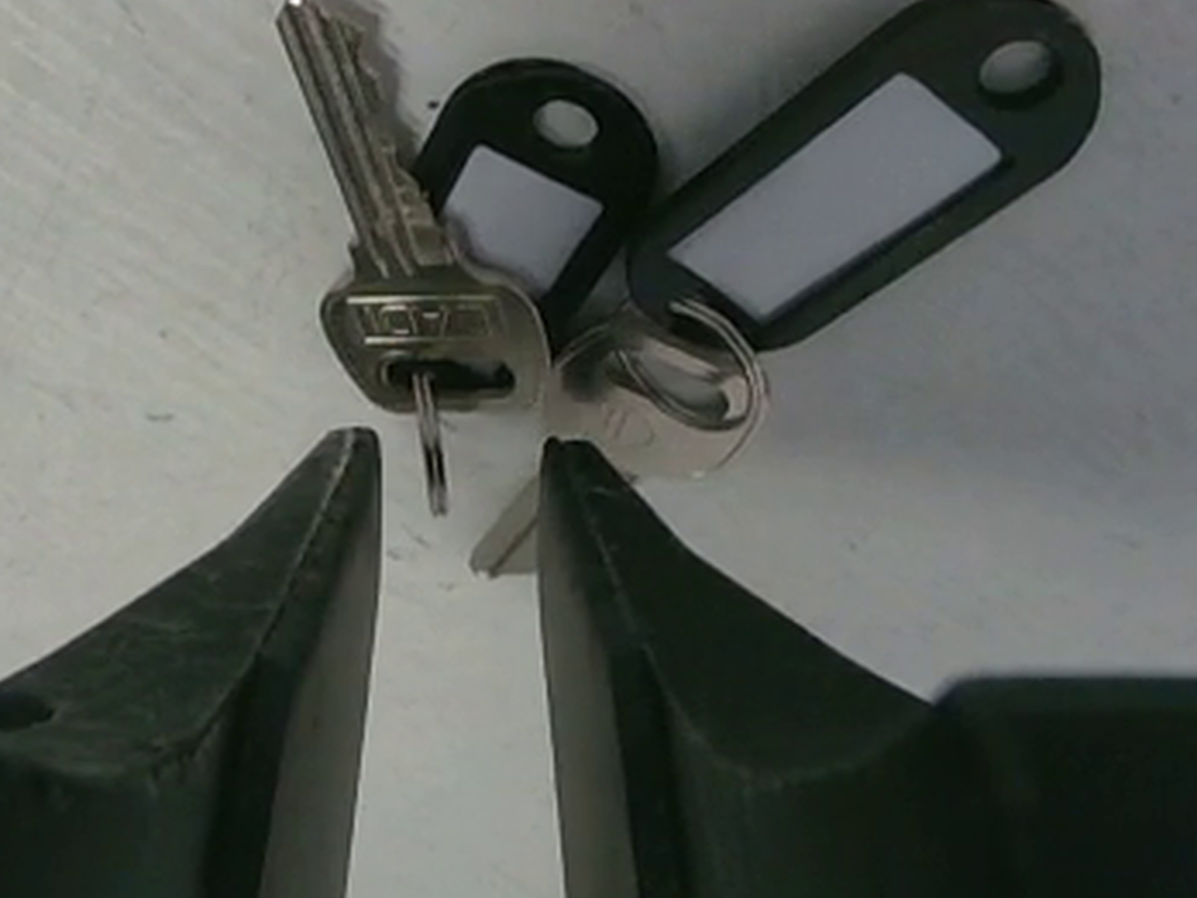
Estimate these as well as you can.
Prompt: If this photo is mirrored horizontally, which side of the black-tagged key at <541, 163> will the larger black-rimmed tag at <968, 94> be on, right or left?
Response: left

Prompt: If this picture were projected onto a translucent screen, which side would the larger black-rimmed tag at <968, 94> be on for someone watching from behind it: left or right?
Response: left

